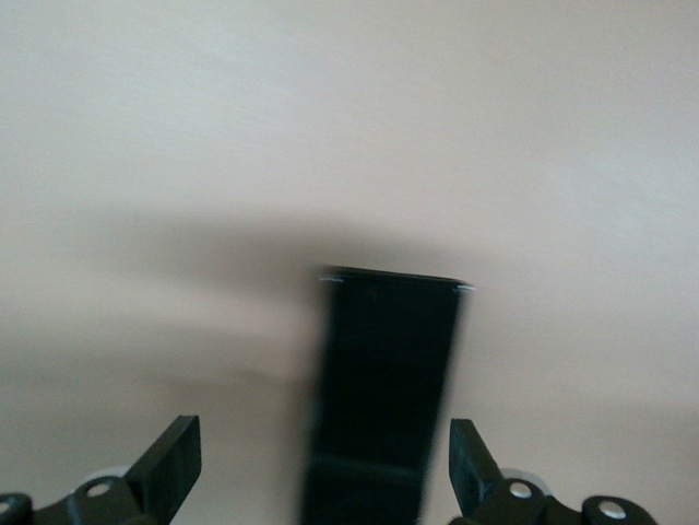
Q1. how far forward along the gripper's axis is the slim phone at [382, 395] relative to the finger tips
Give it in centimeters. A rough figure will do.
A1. 4

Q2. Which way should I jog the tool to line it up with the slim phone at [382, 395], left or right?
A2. right

